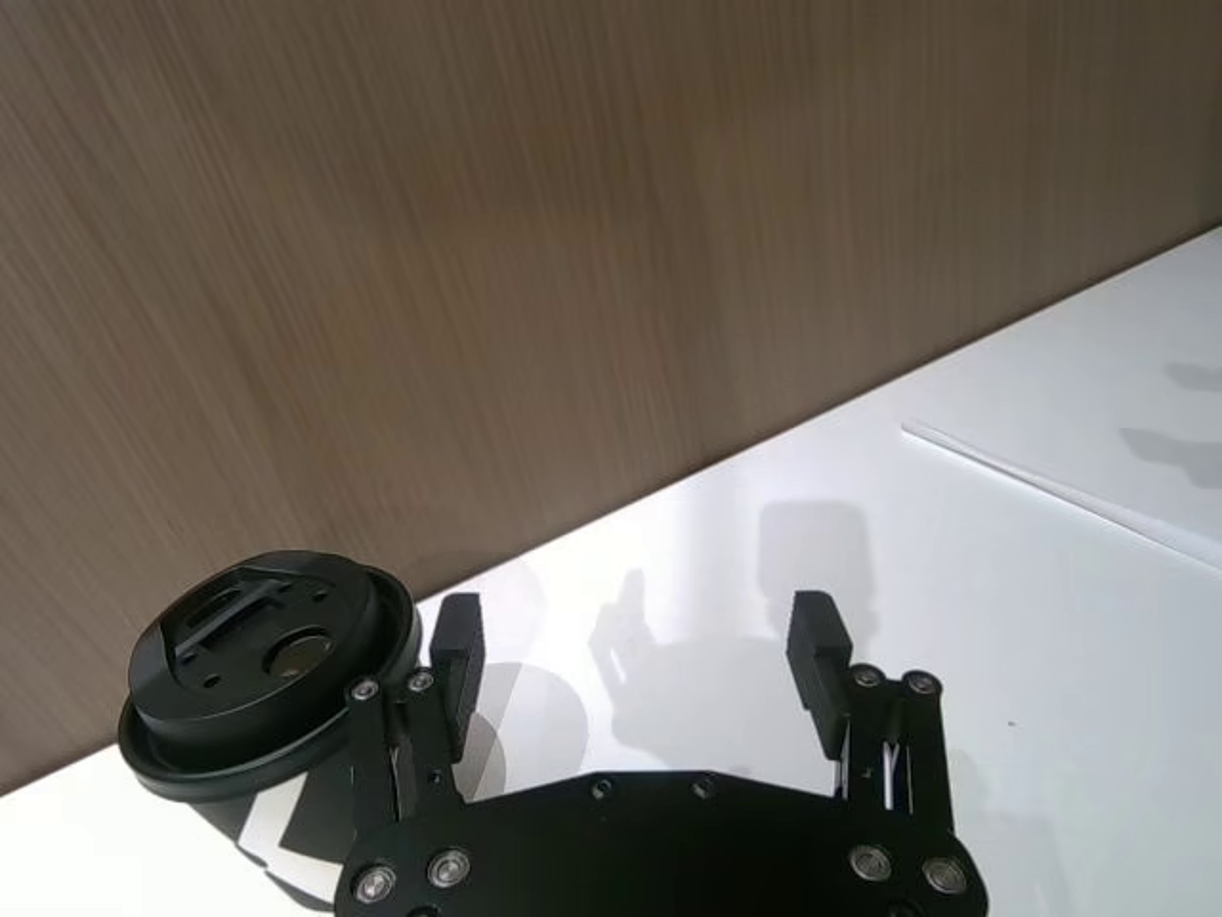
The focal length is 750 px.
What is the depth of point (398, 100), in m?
0.309
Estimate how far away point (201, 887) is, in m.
0.278
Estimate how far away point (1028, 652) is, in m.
0.288
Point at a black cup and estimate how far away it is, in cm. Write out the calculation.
Location: (243, 669)
Endpoints: (215, 824), (311, 552)
Size in pixels = sqrt((311 - 215)**2 + (824 - 552)**2) = 288 px
Real size ~ 8.2 cm
Depth = focal length * real size / size in pixels = 750 * 8.2 / 288 = 21.4 cm
